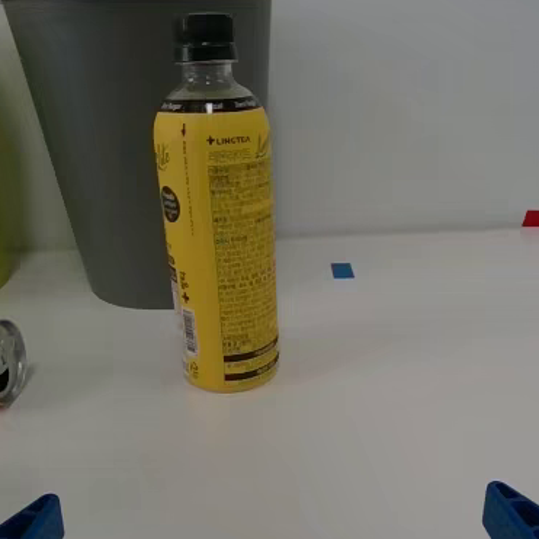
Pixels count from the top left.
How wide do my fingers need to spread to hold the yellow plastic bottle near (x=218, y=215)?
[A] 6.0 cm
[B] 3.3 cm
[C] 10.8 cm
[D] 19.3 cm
[A]
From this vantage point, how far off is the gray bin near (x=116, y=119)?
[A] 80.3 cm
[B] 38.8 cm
[B]
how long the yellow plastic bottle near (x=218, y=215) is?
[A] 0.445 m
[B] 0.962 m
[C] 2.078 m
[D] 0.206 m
[D]
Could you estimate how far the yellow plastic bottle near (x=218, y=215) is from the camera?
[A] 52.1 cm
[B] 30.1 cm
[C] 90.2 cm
[B]
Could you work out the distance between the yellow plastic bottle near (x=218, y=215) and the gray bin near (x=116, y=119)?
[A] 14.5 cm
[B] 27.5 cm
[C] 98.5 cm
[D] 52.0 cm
[A]
